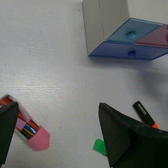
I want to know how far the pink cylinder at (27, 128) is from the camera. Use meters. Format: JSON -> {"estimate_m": 0.272}
